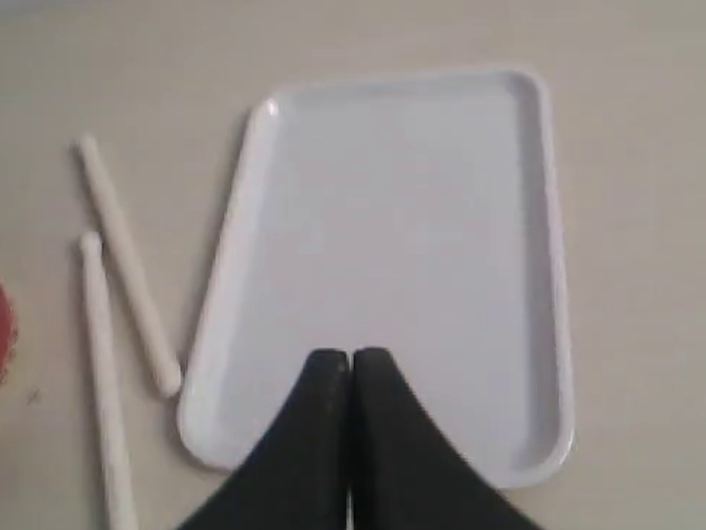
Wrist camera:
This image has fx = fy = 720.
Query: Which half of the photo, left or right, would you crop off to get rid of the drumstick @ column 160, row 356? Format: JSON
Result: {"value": "left"}
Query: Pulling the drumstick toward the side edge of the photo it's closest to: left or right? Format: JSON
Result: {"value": "left"}
